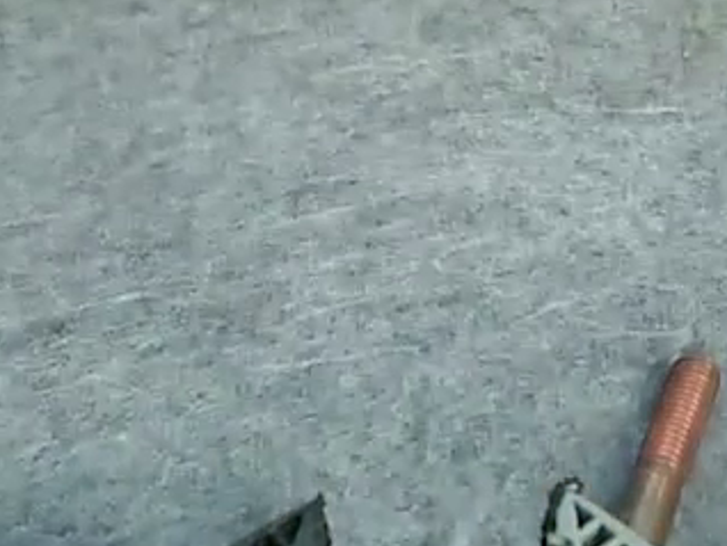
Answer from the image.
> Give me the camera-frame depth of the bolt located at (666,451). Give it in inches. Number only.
7.1
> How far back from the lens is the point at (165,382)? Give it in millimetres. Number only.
199
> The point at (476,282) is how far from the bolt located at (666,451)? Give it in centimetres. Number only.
5.3
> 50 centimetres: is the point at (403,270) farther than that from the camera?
no
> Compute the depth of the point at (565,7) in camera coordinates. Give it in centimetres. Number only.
25.9
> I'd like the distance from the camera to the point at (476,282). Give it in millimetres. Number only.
212
